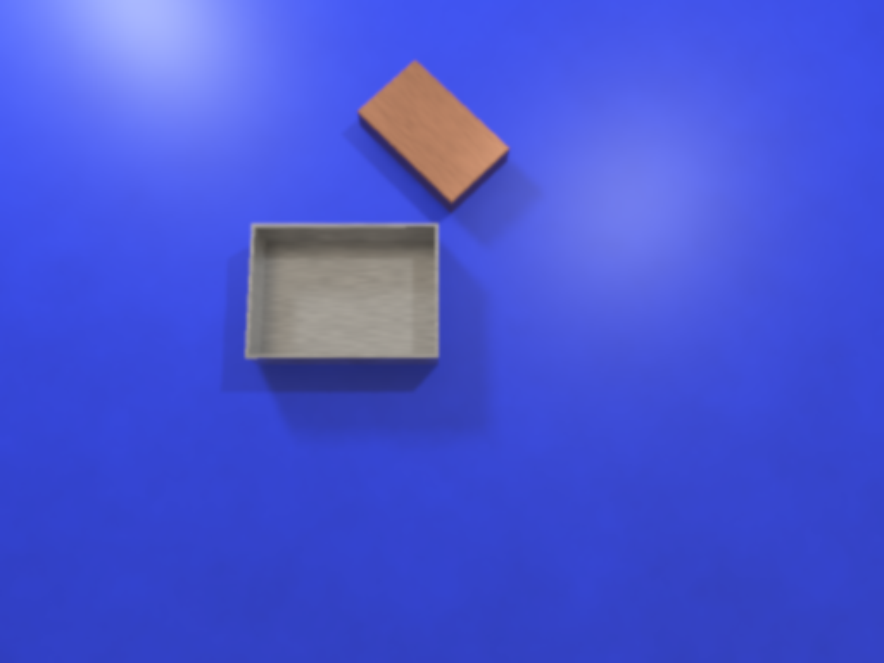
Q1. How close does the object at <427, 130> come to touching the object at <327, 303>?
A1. 20 mm

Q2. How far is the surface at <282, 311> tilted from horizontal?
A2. 0°

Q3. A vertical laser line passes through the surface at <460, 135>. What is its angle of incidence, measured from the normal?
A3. 0°

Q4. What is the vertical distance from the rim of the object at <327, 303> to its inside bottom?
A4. 30 mm

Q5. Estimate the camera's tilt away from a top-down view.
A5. 10°

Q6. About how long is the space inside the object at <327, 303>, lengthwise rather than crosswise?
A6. 118 mm

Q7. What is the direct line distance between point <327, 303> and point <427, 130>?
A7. 137 mm

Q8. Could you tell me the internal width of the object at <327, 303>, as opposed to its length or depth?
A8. 85 mm

